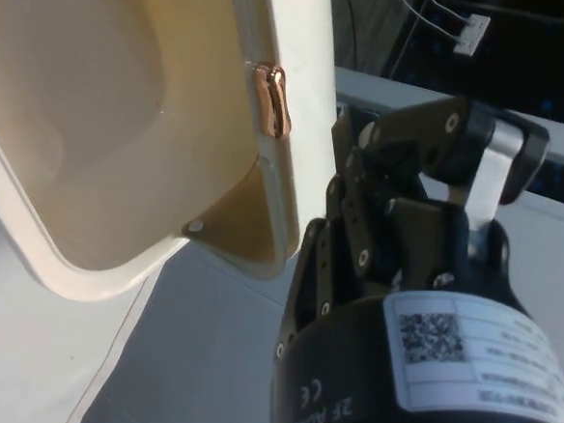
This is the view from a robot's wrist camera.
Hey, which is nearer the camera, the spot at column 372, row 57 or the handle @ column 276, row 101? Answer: The handle @ column 276, row 101
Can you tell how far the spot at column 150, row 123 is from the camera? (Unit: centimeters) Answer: Roughly 58.4 centimeters
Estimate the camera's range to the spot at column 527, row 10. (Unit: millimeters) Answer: Roughly 2266 millimeters
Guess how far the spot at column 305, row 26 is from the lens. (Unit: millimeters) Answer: Roughly 313 millimeters
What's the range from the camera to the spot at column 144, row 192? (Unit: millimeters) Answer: Roughly 531 millimeters
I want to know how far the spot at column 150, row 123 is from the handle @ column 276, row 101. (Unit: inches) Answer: Roughly 11.9 inches
